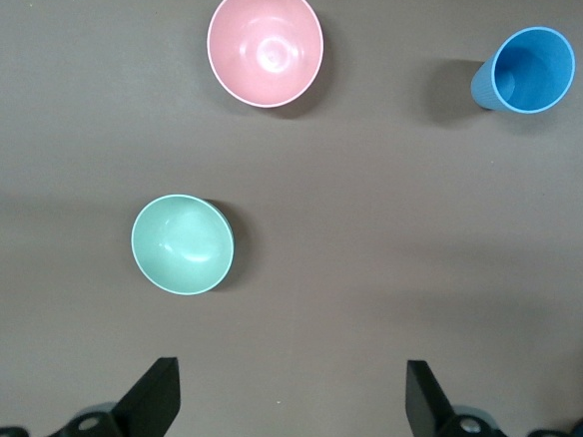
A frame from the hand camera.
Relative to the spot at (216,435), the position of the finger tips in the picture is higher.
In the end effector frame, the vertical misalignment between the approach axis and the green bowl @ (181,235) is 0.4 cm up.
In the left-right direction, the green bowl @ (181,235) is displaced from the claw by 18.5 cm to the left.
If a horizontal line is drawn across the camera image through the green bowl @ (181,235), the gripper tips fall below it.
